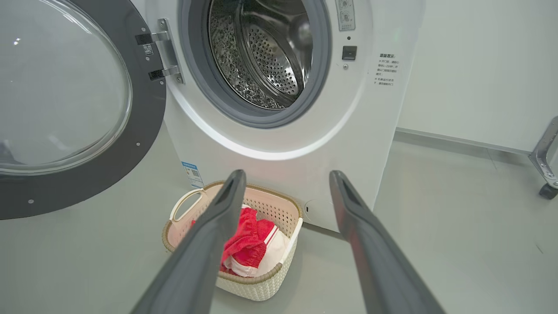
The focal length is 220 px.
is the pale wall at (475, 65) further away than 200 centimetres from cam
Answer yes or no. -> No.
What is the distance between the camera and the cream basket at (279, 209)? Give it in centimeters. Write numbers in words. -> Fifty-five centimetres.
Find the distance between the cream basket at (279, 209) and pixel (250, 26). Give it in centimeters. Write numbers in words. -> Sixty-five centimetres.
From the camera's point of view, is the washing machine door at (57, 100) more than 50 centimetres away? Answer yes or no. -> No.
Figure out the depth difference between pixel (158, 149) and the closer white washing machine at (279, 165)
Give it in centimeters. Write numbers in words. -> Fifty-four centimetres.
